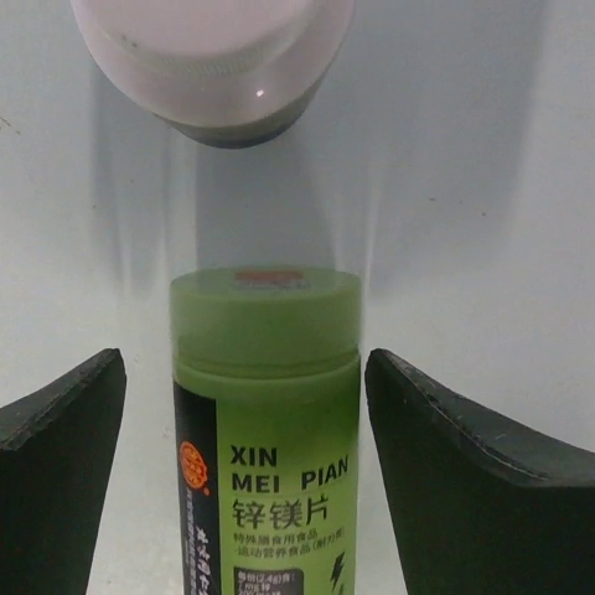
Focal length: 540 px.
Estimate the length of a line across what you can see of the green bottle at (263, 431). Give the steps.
Actual size ≈ 4.4 cm
Endpoints: (176, 431), (357, 431)
Size in pixels = 357 - 176 = 181 px
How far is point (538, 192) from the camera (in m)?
0.156
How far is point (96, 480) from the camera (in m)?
0.123
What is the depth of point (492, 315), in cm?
16.4
